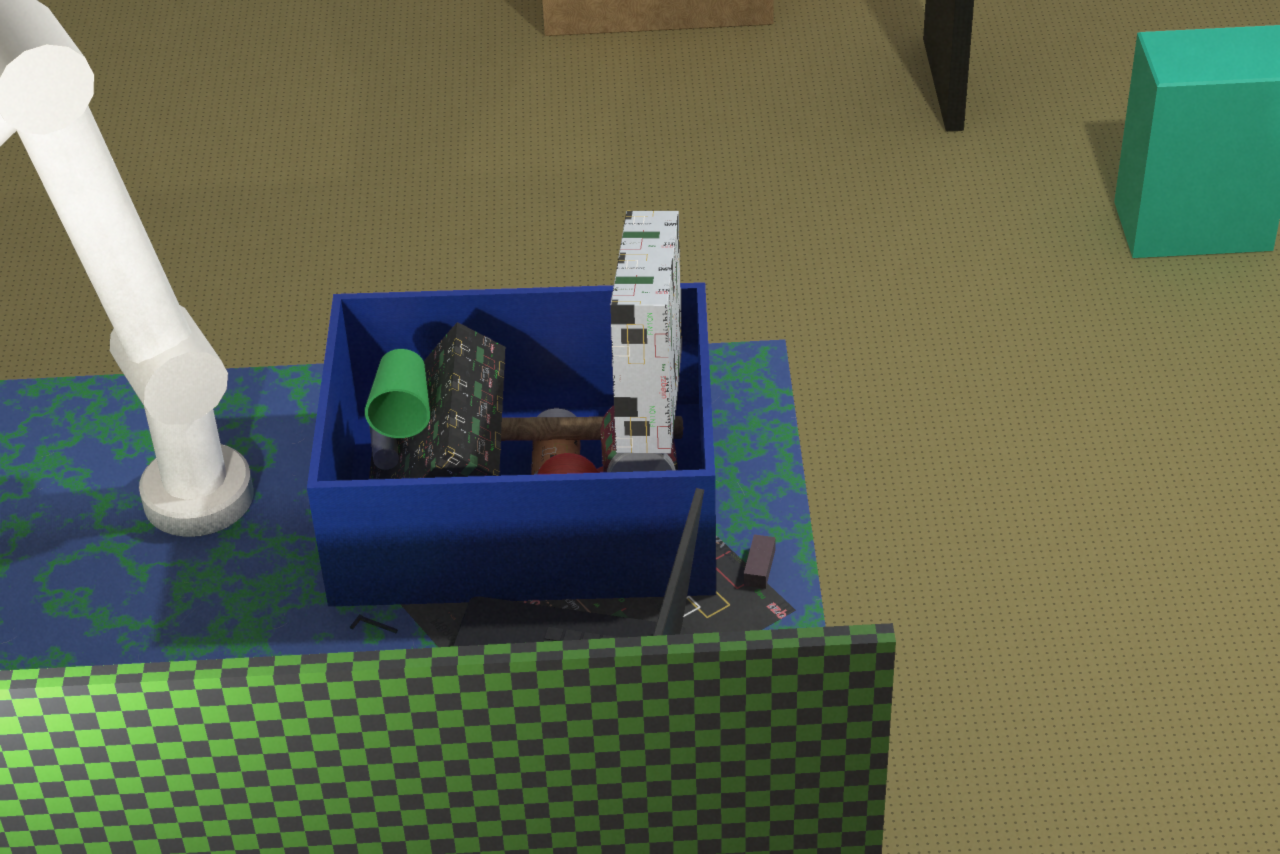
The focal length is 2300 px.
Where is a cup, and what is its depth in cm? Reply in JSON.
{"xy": [399, 396], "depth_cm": 240.6}
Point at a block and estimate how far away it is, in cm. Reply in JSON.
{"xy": [759, 561], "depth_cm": 236.6}
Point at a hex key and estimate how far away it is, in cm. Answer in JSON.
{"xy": [372, 623], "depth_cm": 234.0}
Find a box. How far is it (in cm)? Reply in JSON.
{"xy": [646, 332], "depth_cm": 221.1}
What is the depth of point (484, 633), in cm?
231.3
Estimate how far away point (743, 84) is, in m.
4.188
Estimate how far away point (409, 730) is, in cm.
186.3
